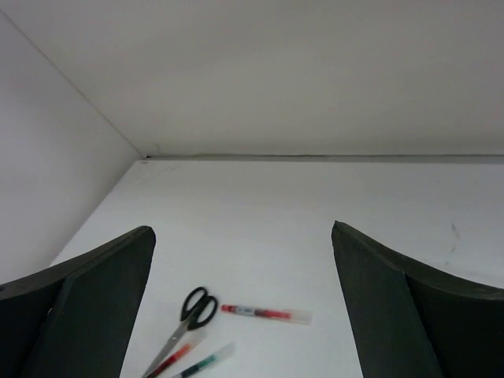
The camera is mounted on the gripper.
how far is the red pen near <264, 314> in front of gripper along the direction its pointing 7 centimetres
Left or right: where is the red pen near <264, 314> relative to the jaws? right
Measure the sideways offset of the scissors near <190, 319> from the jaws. 9 centimetres left
